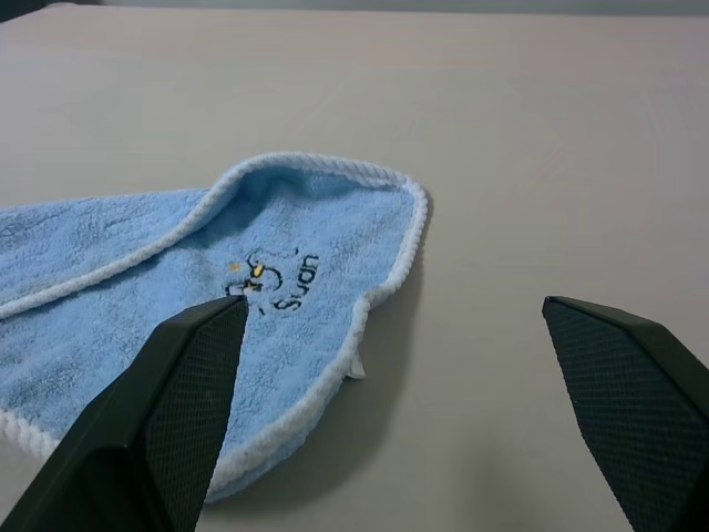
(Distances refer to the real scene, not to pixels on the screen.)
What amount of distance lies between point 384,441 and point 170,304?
129mm

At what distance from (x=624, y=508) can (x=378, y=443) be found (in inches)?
3.89

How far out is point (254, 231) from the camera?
0.844 ft

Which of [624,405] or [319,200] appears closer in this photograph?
[624,405]

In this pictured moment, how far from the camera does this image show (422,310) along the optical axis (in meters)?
0.209

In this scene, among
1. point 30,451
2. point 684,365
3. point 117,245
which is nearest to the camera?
point 684,365

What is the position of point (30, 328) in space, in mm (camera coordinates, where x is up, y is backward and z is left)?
(-32, -221, 162)

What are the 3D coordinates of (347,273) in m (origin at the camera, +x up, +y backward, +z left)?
(-0.004, -0.230, 0.001)

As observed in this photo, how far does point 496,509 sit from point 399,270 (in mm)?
114

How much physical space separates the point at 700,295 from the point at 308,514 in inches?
7.47

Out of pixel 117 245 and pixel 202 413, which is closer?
pixel 202 413

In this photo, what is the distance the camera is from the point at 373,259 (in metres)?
0.234

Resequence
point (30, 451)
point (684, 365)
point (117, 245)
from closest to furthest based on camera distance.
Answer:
point (684, 365) < point (30, 451) < point (117, 245)

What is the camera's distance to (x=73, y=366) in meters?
0.199

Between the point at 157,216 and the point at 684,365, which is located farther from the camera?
the point at 157,216

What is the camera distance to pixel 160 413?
6.0 cm

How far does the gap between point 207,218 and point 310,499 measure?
0.171m

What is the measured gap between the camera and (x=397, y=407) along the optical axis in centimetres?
17.3

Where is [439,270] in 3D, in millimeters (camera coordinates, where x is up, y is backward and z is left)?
(-3, -226, -47)

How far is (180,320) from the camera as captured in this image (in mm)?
78

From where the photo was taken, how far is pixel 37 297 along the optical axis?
22.8 centimetres

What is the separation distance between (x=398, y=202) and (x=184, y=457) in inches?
8.60

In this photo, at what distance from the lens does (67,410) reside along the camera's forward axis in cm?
18.3
